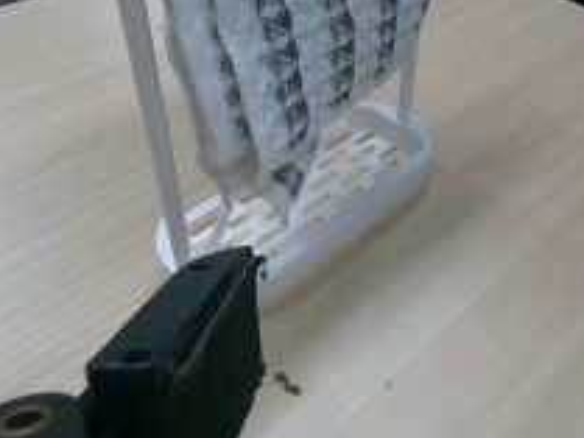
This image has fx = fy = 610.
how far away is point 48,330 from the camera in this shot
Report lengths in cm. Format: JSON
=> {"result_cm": 28.2}
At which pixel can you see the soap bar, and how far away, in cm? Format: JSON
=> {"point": null, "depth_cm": null}
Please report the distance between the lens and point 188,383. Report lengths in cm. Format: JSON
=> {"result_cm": 7.4}
